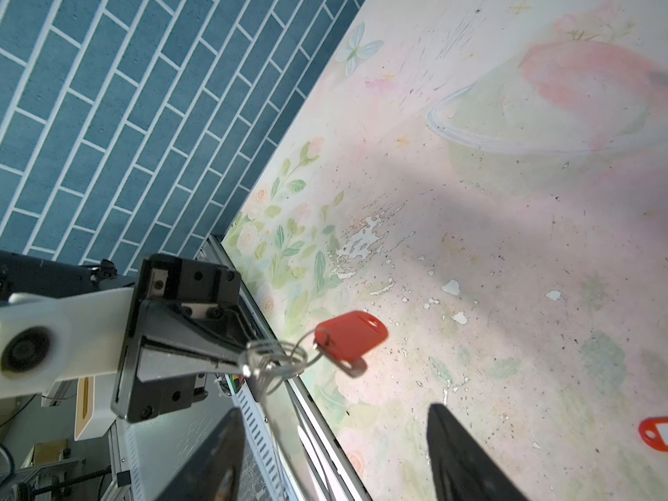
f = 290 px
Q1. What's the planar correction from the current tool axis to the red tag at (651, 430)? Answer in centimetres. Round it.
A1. right 27 and down 14

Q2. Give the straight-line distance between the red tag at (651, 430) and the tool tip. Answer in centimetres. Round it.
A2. 31

